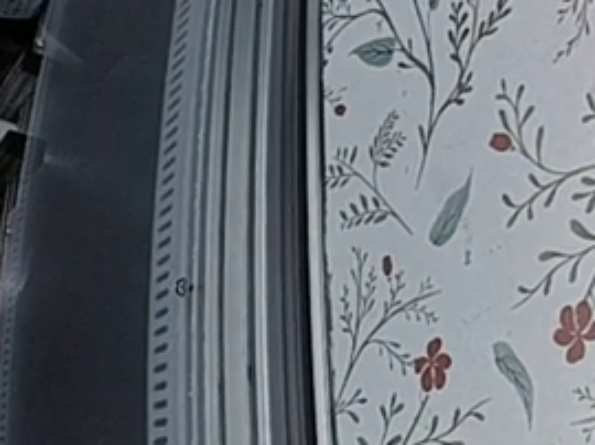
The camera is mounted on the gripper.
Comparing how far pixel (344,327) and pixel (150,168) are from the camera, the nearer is pixel (344,327).
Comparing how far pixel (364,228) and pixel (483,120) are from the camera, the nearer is pixel (483,120).
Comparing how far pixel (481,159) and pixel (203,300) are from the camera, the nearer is pixel (481,159).
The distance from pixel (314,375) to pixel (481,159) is 135 mm.
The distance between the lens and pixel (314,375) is 346 mm.
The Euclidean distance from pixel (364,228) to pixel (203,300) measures 132 mm.
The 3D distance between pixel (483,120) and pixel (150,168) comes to 295 mm.
